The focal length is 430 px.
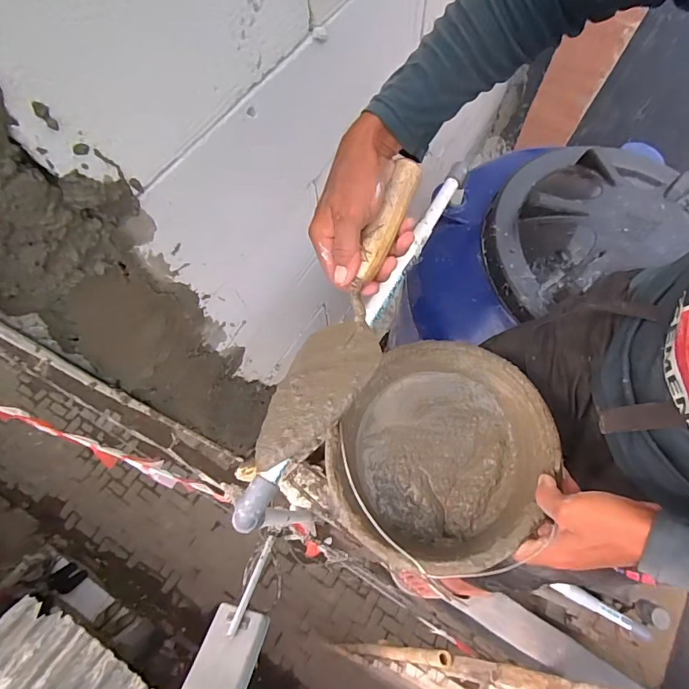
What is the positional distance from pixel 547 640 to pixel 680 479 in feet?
3.157

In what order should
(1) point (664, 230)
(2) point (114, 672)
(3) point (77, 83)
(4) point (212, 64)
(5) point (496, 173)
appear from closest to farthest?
1. (3) point (77, 83)
2. (4) point (212, 64)
3. (1) point (664, 230)
4. (5) point (496, 173)
5. (2) point (114, 672)

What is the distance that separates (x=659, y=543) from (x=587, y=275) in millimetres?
404

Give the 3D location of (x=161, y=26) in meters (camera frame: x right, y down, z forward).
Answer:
(-0.138, -0.241, 0.324)

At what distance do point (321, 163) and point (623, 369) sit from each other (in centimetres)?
51.8

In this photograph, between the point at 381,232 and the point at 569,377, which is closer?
the point at 381,232

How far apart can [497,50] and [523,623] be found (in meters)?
1.300

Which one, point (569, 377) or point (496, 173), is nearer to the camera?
point (569, 377)

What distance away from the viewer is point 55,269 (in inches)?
14.69

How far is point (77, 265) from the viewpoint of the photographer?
38.5cm

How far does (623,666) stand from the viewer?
1.227m

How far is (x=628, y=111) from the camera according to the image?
132.1 centimetres

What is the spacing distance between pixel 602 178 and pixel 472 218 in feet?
0.701

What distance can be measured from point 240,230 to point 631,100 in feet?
4.469

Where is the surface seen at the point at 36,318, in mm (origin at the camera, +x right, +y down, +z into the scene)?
(-278, -24, 403)

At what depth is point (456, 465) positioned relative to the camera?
21.09 inches

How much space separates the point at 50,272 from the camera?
37.3cm

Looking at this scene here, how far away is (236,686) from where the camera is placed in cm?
106.0

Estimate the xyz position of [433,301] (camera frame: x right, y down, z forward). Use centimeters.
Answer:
(16.1, -7.8, 76.5)

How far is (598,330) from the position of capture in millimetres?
514

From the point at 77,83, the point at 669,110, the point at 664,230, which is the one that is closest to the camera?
the point at 77,83

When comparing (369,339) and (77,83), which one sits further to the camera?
(369,339)

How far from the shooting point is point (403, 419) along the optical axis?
1.852 ft
